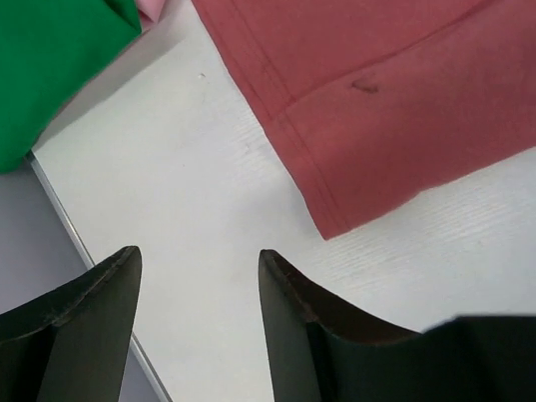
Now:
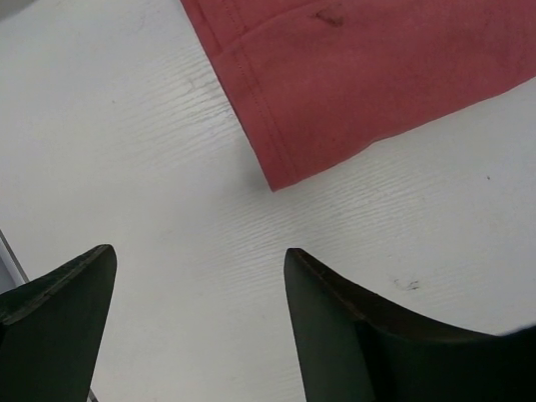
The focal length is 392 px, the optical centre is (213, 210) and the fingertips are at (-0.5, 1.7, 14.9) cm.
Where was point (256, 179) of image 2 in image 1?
[310, 229]
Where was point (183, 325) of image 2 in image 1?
[253, 357]
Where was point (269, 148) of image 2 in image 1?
[318, 200]
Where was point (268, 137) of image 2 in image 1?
[317, 191]
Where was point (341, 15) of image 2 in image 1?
[376, 83]
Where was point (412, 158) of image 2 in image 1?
[464, 204]
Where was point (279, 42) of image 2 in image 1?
[322, 109]
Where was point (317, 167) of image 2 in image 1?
[366, 216]
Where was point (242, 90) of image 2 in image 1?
[291, 151]
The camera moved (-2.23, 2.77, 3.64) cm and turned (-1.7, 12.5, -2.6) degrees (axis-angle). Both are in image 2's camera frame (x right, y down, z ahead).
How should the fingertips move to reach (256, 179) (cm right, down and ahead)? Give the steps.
In image 1: (310, 229)
Lens distortion: small
With the camera's turn undone = (310, 229) rotated by (1.7, -12.5, 2.6) degrees = (222, 219)
Parallax in y = 219 - 179 = 40 px
Pixels from centre = 219 - 210 = 9 px
Depth = (focal length * move down - pixels from centre * move ahead) / parallax = (392 * 2.77 - 9 * 3.64) / 40 = (1085.84 - 32.76) / 40 = 1053.08 / 40 = 26.3 cm
Right of the camera = (x - centre x) * depth / focal length = (256 - 213) * 26.3 / 392 = 2.9 cm
Down from the camera = (y - centre y) * depth / focal length = (179 - 210) * 26.3 / 392 = -2.1 cm
From the fingertips = (right, down, depth) - fingertips = (2.9, -2.1, 26.3) - (-0.5, 1.7, 14.9) = (3.4, -3.8, 11.4) cm
Between the fingers? no
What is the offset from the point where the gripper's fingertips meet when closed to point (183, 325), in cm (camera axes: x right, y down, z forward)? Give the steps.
In image 1: (253, 357)
Lens distortion: small
With the camera's turn undone = (253, 357) rotated by (1.7, -12.5, 2.6) degrees = (161, 344)
Parallax in x = 161 - 183 = -22 px
Pixels from centre = 161 - 213 = -52 px
Depth = (focal length * move right - pixels from centre * move ahead) / parallax = (392 * (-2.23) - (-52) * 3.64) / (-22) = (-874.16 - (-189.28)) / (-22) = -684.88 / (-22) = 31.1 cm
Right of the camera = (x - centre x) * depth / focal length = (183 - 213) * 31.1 / 392 = -2.4 cm
Down from the camera = (y - centre y) * depth / focal length = (325 - 210) * 31.1 / 392 = 9.1 cm
From the fingertips = (right, down, depth) - fingertips = (-2.4, 9.1, 31.1) - (-0.5, 1.7, 14.9) = (-1.9, 7.4, 16.2) cm
Between the fingers? no
